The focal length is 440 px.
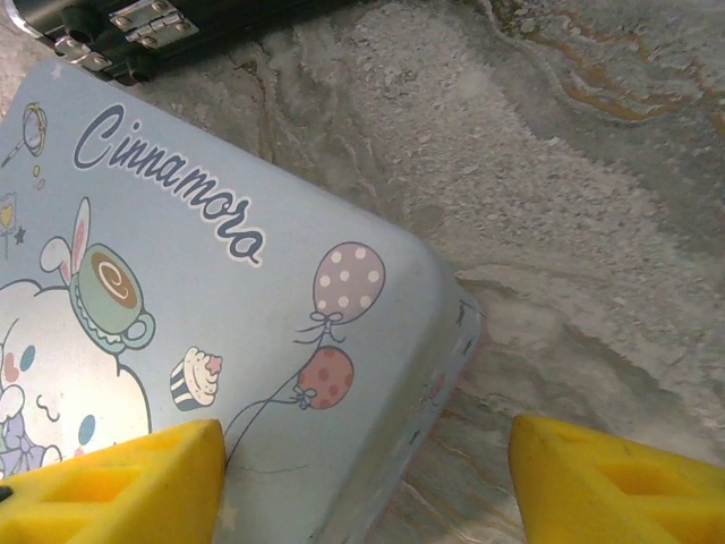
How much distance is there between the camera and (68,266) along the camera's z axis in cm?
12.3

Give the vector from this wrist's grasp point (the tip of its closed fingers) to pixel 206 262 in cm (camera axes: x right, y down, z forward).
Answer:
(-3.8, -3.8, 0.9)

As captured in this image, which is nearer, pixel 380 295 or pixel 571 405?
pixel 380 295

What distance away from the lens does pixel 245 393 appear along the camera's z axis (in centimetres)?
9.2

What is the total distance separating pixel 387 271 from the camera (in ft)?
0.278

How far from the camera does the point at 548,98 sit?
0.156m

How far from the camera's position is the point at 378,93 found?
0.186 meters

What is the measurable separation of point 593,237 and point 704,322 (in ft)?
0.127

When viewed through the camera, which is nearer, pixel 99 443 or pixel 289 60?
pixel 99 443

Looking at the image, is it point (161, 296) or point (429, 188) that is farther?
point (429, 188)

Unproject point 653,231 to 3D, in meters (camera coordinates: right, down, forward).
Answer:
(0.089, -0.012, 0.136)

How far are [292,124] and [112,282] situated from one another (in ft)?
0.380

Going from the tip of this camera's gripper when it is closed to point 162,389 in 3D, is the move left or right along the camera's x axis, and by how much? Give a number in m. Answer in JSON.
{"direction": "left", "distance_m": 0.048}

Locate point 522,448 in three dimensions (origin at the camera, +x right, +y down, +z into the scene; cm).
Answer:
(3.2, 3.5, 8.8)

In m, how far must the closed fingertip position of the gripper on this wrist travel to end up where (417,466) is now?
0.068

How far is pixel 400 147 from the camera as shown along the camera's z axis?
177 millimetres

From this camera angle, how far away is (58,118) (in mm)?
136

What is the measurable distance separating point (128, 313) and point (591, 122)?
0.505ft

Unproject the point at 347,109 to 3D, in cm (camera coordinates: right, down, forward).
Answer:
(-0.8, -7.0, 19.1)

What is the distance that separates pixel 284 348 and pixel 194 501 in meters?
0.031

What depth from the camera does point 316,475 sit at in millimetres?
82

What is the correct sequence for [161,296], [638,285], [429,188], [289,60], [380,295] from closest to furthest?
[380,295] < [161,296] < [638,285] < [429,188] < [289,60]

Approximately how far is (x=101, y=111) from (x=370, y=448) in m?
0.121

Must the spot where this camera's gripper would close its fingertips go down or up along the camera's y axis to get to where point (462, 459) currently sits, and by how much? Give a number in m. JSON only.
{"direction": "down", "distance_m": 0.027}

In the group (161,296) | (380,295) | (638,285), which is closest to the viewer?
(380,295)

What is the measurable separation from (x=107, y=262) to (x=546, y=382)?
0.134 metres

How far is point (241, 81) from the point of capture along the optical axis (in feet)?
0.718
